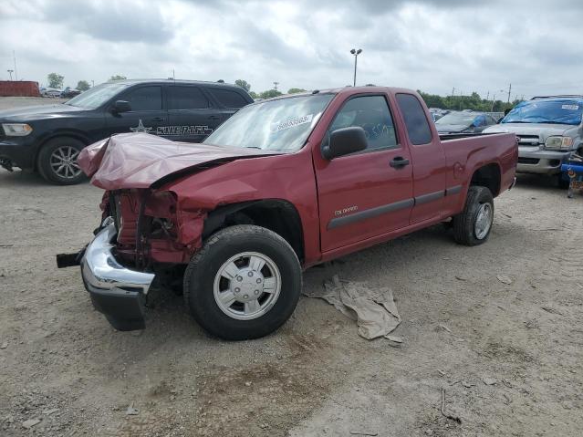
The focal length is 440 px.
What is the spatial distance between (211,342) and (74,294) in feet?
4.79

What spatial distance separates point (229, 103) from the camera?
8.93 m

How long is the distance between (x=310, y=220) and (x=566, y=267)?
9.71 ft

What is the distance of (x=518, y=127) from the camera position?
938 centimetres

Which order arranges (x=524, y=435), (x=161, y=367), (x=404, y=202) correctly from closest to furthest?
(x=524, y=435)
(x=161, y=367)
(x=404, y=202)

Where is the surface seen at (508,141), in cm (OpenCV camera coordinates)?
(267, -94, 539)

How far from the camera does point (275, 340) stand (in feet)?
9.97

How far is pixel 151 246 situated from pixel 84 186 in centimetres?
540

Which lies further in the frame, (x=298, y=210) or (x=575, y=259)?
(x=575, y=259)

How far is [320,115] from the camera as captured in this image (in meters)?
3.54

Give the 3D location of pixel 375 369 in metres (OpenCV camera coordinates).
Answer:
(0.52, 0.94, 2.75)

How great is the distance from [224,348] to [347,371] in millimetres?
809

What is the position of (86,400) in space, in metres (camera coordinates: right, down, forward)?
(-1.14, 1.01, 2.45)

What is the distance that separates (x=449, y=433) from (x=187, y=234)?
1.81 meters

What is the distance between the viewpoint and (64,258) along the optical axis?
3.43m

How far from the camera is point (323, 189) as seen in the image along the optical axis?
330cm

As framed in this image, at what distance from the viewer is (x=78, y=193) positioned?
7046 millimetres

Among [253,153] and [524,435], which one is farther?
[253,153]

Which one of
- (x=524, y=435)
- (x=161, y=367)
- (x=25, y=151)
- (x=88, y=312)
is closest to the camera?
(x=524, y=435)

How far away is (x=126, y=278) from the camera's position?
2582mm

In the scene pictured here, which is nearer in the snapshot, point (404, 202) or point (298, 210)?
point (298, 210)

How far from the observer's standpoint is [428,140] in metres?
4.35

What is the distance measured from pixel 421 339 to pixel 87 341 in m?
2.32
